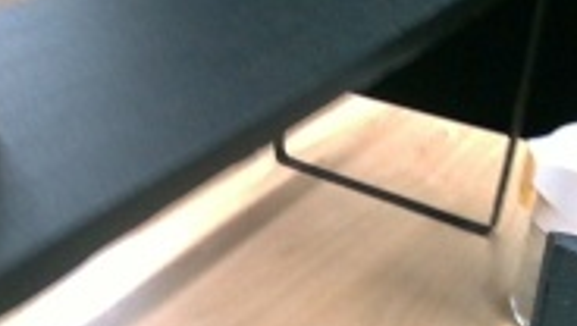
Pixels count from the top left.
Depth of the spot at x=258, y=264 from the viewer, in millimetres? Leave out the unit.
591
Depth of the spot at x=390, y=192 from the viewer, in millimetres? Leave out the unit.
678
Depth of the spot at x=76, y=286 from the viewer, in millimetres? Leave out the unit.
561
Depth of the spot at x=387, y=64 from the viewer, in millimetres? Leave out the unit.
356
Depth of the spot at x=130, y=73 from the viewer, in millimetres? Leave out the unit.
313
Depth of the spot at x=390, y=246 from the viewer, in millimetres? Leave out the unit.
618
